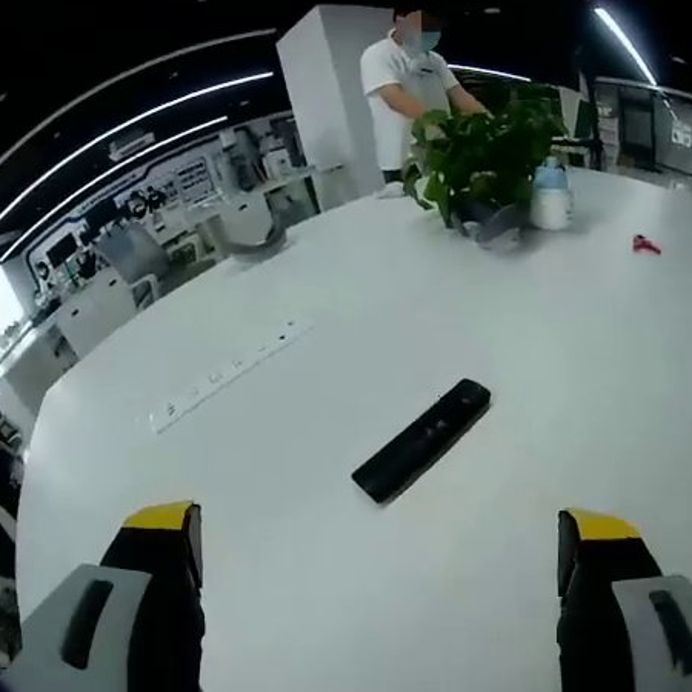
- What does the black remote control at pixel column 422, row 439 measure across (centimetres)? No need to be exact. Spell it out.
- Four centimetres.
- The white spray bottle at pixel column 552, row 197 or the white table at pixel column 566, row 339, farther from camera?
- The white spray bottle.
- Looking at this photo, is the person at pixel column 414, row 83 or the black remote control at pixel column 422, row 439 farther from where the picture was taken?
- The person.
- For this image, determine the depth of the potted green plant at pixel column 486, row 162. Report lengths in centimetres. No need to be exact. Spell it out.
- Fifty-four centimetres.
